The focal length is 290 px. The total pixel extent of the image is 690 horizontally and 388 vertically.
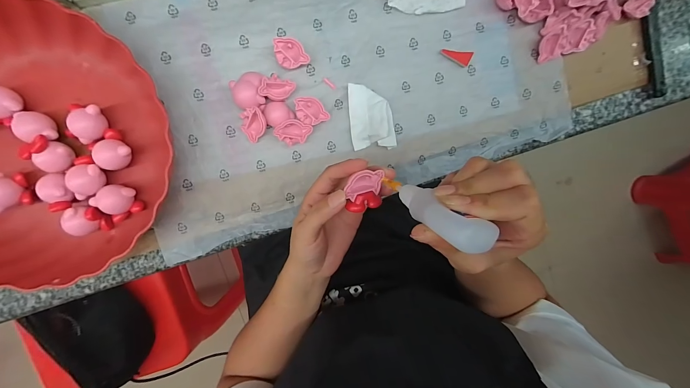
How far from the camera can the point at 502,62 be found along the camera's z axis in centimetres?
32.3

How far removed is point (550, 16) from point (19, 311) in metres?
0.65

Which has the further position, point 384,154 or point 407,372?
point 384,154

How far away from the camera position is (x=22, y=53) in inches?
10.76

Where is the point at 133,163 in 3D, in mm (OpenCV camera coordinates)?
(-212, -31, 292)

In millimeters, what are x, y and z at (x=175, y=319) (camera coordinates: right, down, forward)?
(-345, 255, 591)

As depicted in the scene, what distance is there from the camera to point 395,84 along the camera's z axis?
1.035ft

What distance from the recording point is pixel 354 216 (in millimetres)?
298

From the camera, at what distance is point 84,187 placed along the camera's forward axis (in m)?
0.27

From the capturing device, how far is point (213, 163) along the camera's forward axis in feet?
0.98

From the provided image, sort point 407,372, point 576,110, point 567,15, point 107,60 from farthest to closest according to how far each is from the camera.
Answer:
point 576,110 → point 567,15 → point 107,60 → point 407,372

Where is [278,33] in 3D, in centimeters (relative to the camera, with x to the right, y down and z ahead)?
(-6.9, -16.5, 29.7)

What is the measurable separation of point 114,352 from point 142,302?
0.294 ft

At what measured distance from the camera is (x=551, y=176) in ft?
4.04

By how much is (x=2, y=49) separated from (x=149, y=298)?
0.45 meters

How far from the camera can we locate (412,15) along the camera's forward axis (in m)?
0.31

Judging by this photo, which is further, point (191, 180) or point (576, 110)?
point (576, 110)

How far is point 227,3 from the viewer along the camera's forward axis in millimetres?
291

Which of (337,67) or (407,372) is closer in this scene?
(407,372)

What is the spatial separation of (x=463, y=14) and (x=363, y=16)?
0.11 m

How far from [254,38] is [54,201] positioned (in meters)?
0.25

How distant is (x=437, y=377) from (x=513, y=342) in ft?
0.24

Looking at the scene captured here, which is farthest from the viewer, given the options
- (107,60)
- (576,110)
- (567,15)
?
(576,110)
